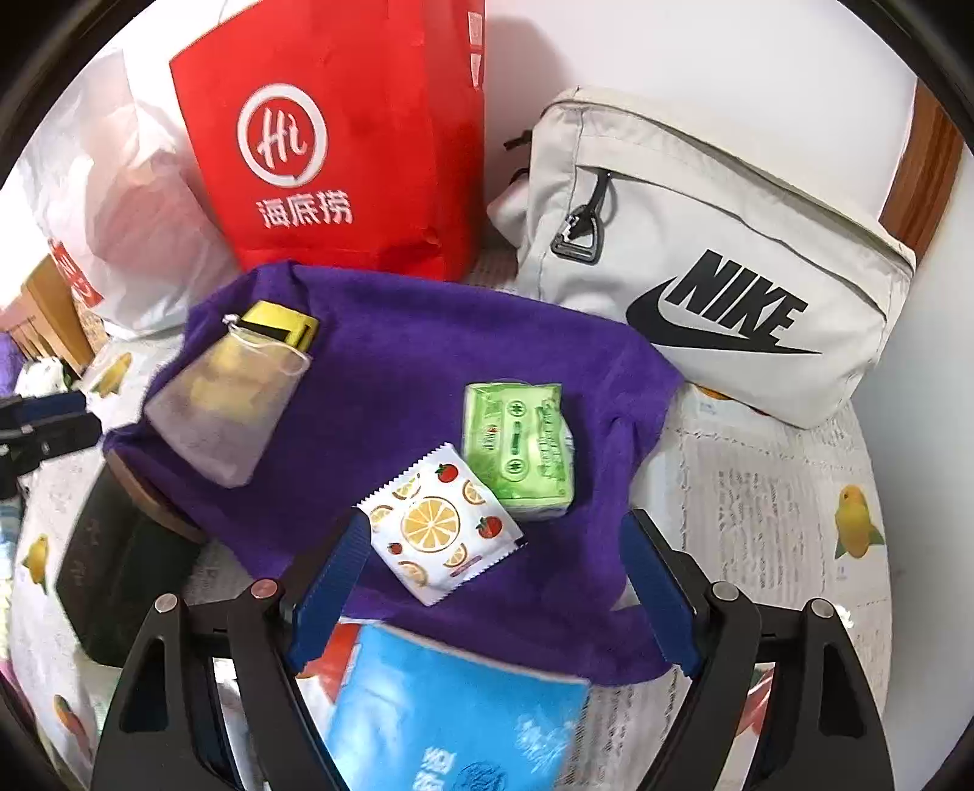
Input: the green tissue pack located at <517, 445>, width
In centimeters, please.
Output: 5.7 cm
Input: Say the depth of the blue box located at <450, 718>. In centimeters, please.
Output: 9.6 cm
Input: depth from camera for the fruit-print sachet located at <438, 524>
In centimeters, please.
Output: 17.1 cm
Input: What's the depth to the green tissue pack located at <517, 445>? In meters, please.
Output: 0.191 m
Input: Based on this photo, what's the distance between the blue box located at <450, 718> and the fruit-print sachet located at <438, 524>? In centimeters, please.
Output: 9.2 cm
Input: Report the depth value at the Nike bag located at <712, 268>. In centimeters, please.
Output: 18.5 cm
